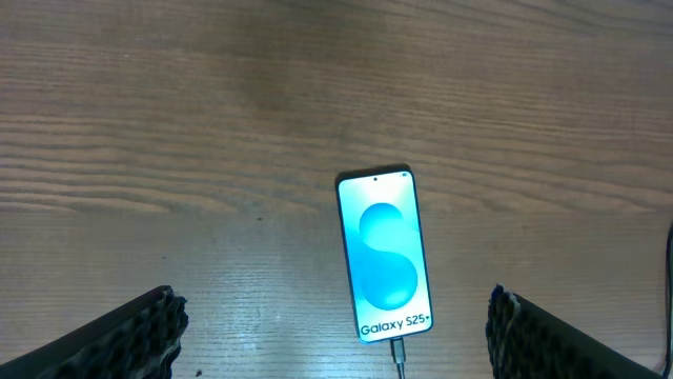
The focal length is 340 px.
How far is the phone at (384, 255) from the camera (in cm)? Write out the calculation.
Physical size: about 15.9 cm
Endpoints: (372, 169), (396, 335)
Apparent size = sqrt((396 - 372)^2 + (335 - 169)^2) = 168 px
Distance from the camera = focal length * physical size / apparent size = 340 * 15.9 / 168 = 32.2 cm
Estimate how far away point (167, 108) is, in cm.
30.0
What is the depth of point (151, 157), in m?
0.298
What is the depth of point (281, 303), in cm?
31.5
